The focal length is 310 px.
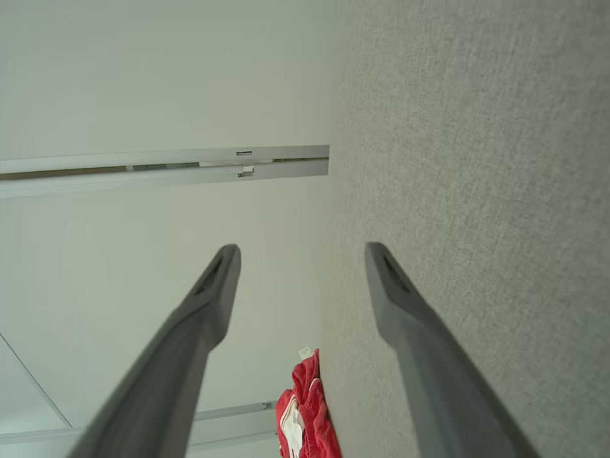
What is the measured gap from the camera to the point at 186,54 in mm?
599

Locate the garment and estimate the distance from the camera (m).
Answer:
(307,413), 0.564 m

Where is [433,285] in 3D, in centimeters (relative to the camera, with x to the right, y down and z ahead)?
(7.8, 3.4, 19.2)

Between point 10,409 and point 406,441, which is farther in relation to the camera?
point 10,409

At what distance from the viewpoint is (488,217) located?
5.79 inches

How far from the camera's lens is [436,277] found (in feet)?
0.618

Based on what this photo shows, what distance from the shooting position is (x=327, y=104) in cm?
69.9

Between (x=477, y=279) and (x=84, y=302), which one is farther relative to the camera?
(x=84, y=302)

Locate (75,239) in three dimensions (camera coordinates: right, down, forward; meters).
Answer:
(-0.539, 0.025, 0.705)

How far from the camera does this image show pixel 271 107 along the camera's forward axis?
2.231 feet

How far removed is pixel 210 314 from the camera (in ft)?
0.266

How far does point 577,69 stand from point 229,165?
69.0 centimetres

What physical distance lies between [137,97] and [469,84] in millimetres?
659

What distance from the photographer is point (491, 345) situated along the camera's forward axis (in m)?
0.154

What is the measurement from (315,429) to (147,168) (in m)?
0.622

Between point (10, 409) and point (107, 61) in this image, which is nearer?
point (107, 61)

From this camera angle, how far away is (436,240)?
18.6 cm

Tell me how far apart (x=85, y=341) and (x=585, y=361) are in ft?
3.568
